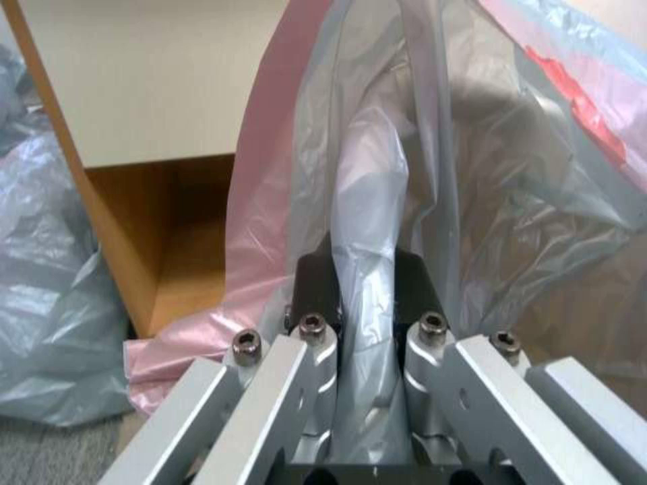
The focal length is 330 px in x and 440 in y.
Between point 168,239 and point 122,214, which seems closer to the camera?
point 122,214

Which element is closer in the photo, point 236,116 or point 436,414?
point 436,414

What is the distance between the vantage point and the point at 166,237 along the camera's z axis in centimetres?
57.4

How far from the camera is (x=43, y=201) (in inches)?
16.04

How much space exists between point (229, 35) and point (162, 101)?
8.1 cm

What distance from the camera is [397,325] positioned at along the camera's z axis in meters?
0.102

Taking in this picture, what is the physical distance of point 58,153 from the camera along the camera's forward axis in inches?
17.07

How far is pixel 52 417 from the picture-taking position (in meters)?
0.411

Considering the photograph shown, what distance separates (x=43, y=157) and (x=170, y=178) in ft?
0.662

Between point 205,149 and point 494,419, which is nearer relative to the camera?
point 494,419

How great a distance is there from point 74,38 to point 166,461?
316 mm

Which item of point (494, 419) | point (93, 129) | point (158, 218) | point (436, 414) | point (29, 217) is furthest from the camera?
point (158, 218)

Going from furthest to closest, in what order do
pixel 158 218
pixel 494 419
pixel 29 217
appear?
pixel 158 218, pixel 29 217, pixel 494 419

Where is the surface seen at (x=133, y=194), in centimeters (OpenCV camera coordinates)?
(-26.5, -5.1, 44.9)

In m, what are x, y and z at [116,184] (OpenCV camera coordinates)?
(-0.256, -0.054, 0.400)

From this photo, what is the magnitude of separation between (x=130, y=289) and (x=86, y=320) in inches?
2.70

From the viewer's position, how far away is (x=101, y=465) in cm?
43.2

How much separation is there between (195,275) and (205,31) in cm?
32.5

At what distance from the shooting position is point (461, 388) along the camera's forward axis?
0.265 ft

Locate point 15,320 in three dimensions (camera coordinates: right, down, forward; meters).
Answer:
(-0.374, 0.070, 0.391)

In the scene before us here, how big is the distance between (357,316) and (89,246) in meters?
0.477

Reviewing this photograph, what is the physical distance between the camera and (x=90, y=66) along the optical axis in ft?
0.927

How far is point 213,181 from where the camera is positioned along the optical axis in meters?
0.686
